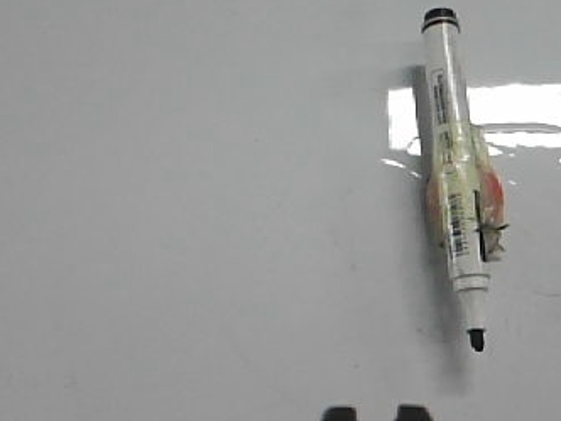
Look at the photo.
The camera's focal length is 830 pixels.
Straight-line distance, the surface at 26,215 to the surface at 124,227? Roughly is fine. 37 mm.
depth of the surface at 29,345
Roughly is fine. 314 mm.
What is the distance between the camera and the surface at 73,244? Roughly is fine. 328 mm.
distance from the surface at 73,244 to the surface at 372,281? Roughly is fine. 114 mm.
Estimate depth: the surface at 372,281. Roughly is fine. 314 mm.
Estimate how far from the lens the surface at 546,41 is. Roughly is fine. 349 mm.
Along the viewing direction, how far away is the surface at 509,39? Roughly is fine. 350 mm.
